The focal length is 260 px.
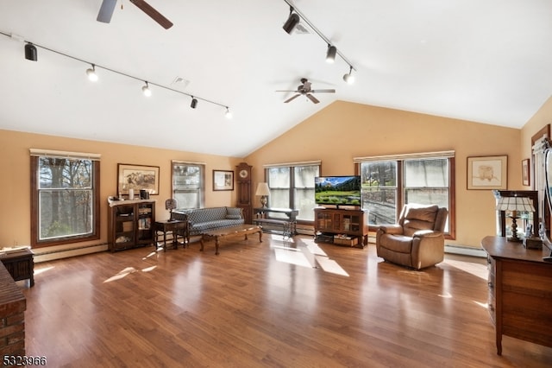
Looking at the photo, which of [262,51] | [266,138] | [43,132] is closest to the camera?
[262,51]

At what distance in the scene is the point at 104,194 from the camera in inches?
207

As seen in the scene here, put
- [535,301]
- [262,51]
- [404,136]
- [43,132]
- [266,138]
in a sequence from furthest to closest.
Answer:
[266,138] > [404,136] > [43,132] > [262,51] > [535,301]

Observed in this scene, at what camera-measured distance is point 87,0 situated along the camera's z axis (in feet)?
8.08

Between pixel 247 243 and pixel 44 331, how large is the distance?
3910 millimetres

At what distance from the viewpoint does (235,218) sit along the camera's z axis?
6.96 metres

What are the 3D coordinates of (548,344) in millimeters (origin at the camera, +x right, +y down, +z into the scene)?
(2012, 1179, 1893)

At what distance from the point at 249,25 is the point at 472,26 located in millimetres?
2189

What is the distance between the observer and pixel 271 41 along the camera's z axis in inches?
131

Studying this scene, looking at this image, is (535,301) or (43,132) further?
(43,132)

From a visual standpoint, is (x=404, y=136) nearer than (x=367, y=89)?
No

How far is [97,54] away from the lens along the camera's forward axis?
10.7 feet

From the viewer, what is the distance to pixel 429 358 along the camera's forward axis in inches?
78.1

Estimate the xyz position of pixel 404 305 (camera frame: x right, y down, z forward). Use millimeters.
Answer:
(1432, 1355, 2871)

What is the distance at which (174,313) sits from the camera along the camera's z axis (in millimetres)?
2713

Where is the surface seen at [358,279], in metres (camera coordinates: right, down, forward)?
(1.17, 1.36, 3.66)

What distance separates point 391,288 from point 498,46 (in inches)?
111

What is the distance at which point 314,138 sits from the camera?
266 inches

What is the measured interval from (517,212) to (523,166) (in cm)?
202

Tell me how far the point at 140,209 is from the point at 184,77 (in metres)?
3.07

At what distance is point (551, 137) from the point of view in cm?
288

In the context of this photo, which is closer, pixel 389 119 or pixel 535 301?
pixel 535 301

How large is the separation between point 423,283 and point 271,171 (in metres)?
5.03
